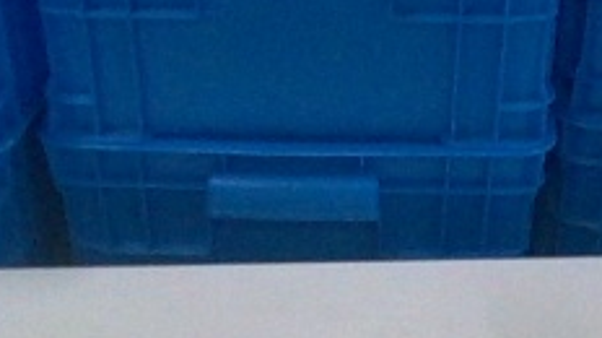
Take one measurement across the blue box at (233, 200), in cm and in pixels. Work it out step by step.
True span ≈ 29.0 cm
Edges: (66, 200), (533, 200)
Span in pixels = 533 − 66 = 467 px
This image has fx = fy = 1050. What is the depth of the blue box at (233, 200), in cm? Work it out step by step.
Depth = focal length × true span ÷ span in pixels = 1050 × 29.0 ÷ 467 = 65.2 cm
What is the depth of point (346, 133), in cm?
62.8
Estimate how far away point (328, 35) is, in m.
0.595
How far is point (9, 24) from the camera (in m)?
0.596
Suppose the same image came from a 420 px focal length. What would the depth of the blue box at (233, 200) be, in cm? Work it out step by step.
Depth = focal length × true span ÷ span in pixels = 420 × 29.0 ÷ 467 = 26.1 cm
